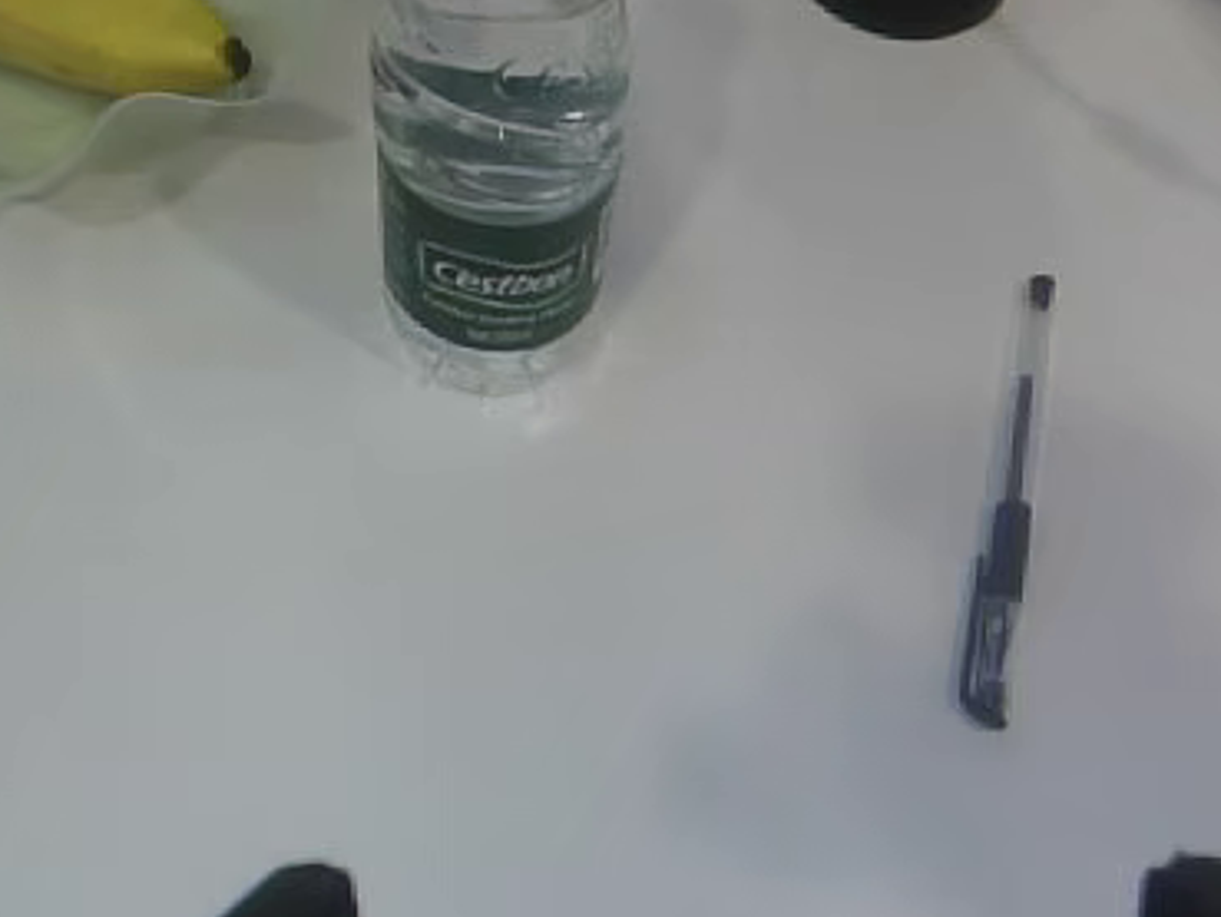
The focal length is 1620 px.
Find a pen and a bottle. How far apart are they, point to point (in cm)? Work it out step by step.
Pen: at (1000, 571), depth ~ 44.3 cm
Bottle: at (501, 48), depth ~ 35.0 cm
Gap across the image ~ 16.8 cm
Depth gap = 44.3 - 35.0 = 9.3 cm
Distance = sqrt(gap across the image**2 + depth gap**2) = sqrt(16.8**2 + 9.3**2) = 19.2 cm
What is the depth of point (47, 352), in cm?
43.9
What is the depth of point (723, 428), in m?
0.459
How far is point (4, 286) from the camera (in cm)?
44.7
